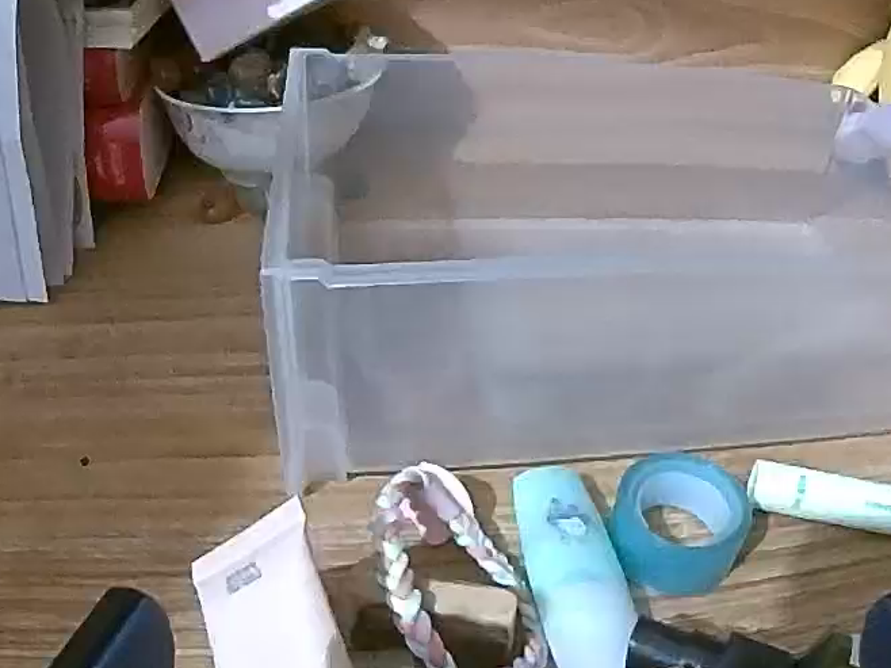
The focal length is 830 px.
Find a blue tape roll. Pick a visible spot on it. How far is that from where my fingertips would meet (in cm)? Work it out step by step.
Where the fingertips would meet: at (517, 577), depth ~ 13.1 cm
Blue tape roll: at (680, 569), depth ~ 21.5 cm
Ahead = object depth - fingertip depth = 21.5 - 13.1 = 8.4 cm
Right of the fingertips ~ 4.4 cm
Down from the fingertips ~ 2.1 cm
Total distance = sqrt(ahead**2 + right**2 + down**2) = sqrt(8.4**2 + 4.4**2 + 2.1**2) = 9.7 cm
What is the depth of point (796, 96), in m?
0.355
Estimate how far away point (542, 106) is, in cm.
33.6
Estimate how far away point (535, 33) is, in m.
0.428
